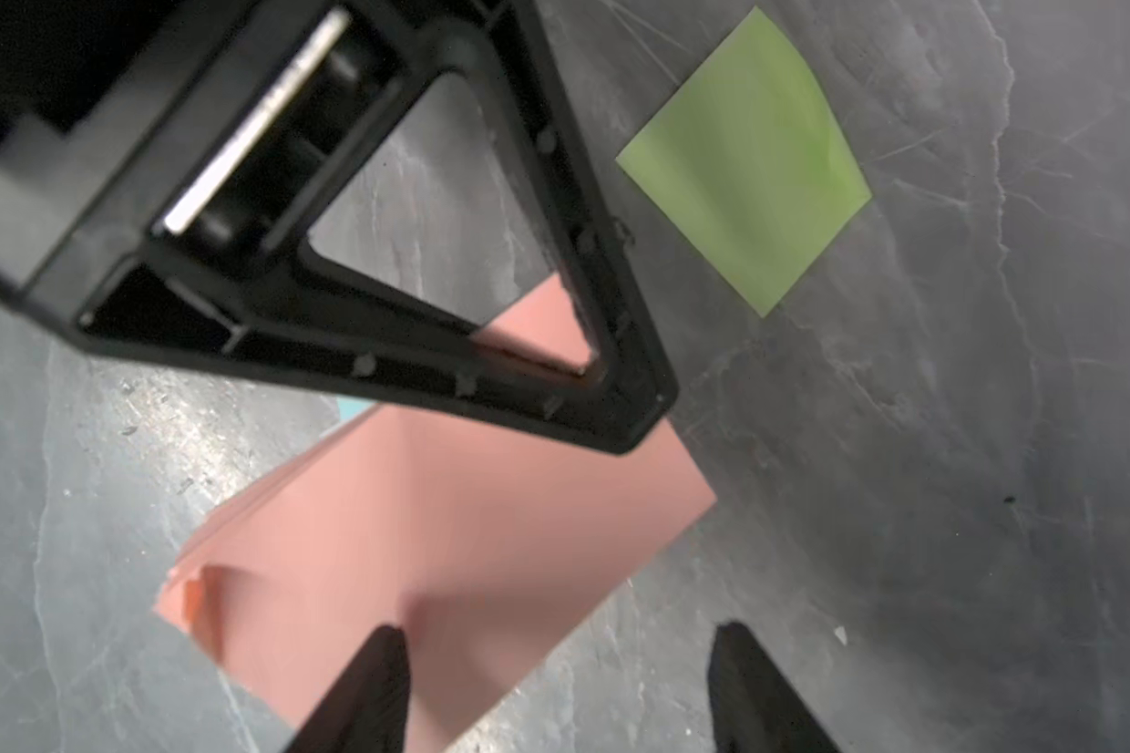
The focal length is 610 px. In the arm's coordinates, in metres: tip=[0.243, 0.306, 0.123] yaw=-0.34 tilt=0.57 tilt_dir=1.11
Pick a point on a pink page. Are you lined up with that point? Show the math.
Pink page: at (462, 531)
Spot straight below the gripper: (540, 632)
Offset right in the picture ≈ -0.014 m
Offset up in the picture ≈ 0.017 m
Picture right, in the arm's axes = (cos(yaw), sin(yaw)) = (cos(-0.34), sin(-0.34)) = (0.943, -0.333)
Picture up, in the arm's axes = (-sin(yaw), cos(yaw)) = (0.333, 0.943)
Move = offset right * picture right + offset up * picture up = -0.014 * (0.943, -0.333) + 0.017 * (0.333, 0.943) = (-0.008, 0.021) m
New position = tip + move = (0.243, 0.306) + (-0.008, 0.021) = (0.235, 0.327) m
Distance to move = sqrt((-0.008)^2 + 0.021^2) = 0.022 m
Lined up (within 0.02 m)? 0.022 >= 0.02, so no
